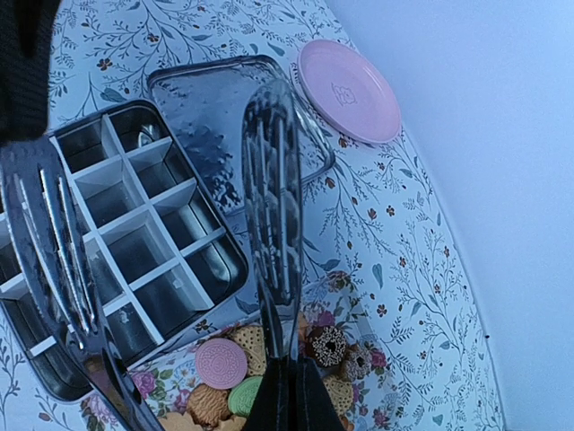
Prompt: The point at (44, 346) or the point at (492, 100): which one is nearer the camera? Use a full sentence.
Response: Between the point at (44, 346) and the point at (492, 100), the one closer to the camera is the point at (44, 346).

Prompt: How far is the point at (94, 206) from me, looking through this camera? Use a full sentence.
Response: The image puts the point at (94, 206) at a depth of 22.8 centimetres.

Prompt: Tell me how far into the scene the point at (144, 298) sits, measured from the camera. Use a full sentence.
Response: The estimated depth of the point at (144, 298) from the camera is 19.8 centimetres.

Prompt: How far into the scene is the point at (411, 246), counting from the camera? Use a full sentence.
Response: Measured from the camera, the point at (411, 246) is 41.9 centimetres away.

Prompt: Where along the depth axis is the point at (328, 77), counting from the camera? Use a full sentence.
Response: The point at (328, 77) lies at roughly 44.1 centimetres from the camera.

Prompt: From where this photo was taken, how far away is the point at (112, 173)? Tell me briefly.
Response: The depth of the point at (112, 173) is 21.7 centimetres.

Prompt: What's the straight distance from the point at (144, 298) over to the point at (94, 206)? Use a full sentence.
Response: The distance separating the point at (144, 298) and the point at (94, 206) is roughly 9.8 centimetres.

